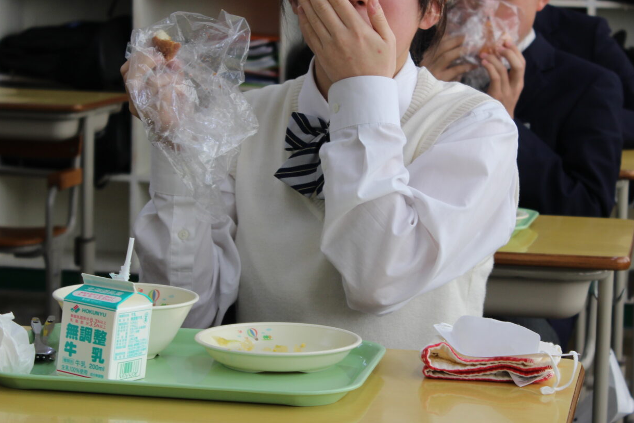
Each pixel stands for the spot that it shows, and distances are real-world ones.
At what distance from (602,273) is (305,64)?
0.81 metres

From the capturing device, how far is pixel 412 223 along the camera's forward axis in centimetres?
116

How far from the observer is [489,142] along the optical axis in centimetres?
125

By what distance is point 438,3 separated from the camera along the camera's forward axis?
137 centimetres

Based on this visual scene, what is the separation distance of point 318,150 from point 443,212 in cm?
23

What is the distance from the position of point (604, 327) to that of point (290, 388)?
1.05 meters

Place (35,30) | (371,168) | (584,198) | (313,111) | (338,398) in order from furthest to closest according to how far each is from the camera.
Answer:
(35,30), (584,198), (313,111), (371,168), (338,398)

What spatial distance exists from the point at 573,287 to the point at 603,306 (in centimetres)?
11

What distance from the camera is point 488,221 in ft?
4.10

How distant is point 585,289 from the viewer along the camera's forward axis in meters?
1.78

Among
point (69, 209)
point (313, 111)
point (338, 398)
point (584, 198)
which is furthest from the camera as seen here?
point (69, 209)

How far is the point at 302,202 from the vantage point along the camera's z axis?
4.48 ft

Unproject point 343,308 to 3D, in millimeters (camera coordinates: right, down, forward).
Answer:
(36, 131, 1331)

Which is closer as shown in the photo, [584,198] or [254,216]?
[254,216]

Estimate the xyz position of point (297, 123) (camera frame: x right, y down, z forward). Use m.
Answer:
(-0.03, -0.12, 1.34)

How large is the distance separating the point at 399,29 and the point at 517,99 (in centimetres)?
109

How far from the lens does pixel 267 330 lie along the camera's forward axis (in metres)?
1.09

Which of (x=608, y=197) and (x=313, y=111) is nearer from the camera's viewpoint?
(x=313, y=111)

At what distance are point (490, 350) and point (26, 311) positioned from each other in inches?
133

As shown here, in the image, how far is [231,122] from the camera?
1180 millimetres

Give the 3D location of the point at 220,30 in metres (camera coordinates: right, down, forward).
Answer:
(-0.12, -0.23, 1.23)

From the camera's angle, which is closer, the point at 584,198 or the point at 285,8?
the point at 285,8

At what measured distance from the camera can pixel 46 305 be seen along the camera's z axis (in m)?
4.14
